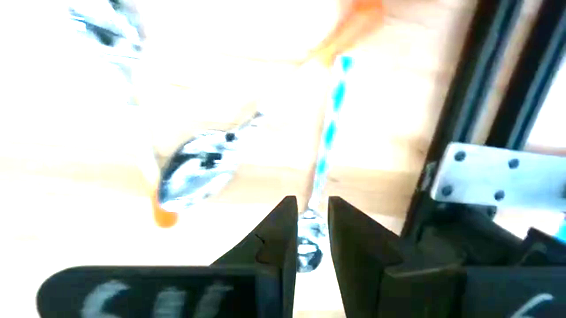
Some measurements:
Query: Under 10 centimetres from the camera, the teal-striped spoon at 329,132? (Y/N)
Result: N
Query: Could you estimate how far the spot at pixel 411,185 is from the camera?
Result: 25.4 centimetres
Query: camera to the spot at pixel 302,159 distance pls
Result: 22.7 centimetres
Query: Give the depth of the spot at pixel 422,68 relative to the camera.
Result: 21.9 centimetres
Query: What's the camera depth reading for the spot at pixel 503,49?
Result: 20.8 centimetres
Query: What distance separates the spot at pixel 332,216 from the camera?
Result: 9.5 centimetres
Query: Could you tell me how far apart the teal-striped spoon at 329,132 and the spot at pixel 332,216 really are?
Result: 13.4 centimetres
